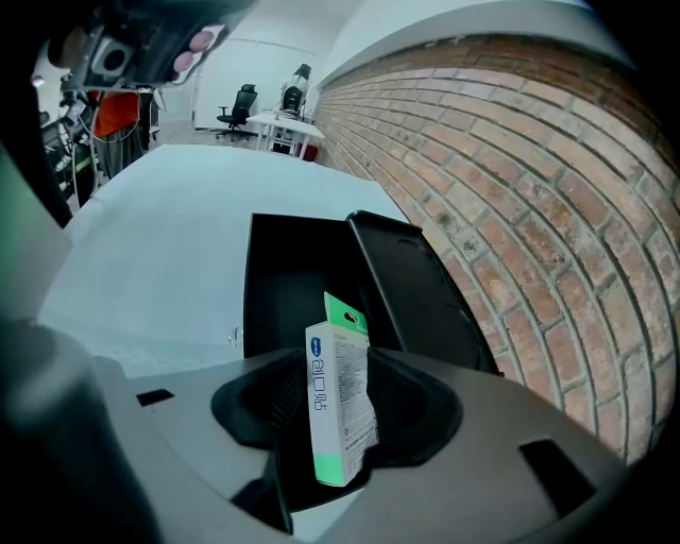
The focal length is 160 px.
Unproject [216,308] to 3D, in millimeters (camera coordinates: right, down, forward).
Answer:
(-138, 43, 149)

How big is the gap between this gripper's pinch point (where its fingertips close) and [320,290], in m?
0.108

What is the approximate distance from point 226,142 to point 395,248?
10.588ft

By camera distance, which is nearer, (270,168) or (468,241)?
(468,241)

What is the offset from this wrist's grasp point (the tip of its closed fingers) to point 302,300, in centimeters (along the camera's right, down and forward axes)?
(-4.1, -1.6, 8.8)

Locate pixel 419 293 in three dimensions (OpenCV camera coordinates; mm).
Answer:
(82, 25, 157)

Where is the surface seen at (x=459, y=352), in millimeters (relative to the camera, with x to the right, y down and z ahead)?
(121, 84, 131)

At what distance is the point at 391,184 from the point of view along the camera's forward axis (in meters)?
0.525

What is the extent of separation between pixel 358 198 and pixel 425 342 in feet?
1.333

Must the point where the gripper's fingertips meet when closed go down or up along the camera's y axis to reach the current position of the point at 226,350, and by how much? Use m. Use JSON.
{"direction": "down", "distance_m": 0.028}

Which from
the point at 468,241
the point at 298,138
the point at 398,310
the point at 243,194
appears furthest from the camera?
the point at 298,138

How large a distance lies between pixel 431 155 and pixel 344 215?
0.330 metres

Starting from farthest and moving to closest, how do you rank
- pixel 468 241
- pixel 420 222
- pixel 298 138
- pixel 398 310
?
pixel 298 138 > pixel 420 222 > pixel 468 241 > pixel 398 310

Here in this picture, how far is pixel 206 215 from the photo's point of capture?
0.686 ft

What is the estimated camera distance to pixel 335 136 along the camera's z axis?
1.109 metres

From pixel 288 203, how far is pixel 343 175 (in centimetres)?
30.5

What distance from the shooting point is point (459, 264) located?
312mm

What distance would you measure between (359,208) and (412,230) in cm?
19.8

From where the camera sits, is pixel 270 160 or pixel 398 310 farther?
pixel 270 160

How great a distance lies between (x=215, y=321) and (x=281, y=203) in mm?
239

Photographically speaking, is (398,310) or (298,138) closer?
(398,310)

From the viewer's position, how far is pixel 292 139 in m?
1.069

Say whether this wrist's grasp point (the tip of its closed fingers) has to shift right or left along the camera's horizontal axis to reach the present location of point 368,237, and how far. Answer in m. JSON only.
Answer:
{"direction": "right", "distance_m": 0.039}

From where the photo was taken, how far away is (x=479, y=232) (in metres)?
0.271

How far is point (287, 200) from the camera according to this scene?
30.2 centimetres

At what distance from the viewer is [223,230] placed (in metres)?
0.207

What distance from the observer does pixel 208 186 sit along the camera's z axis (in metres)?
0.245
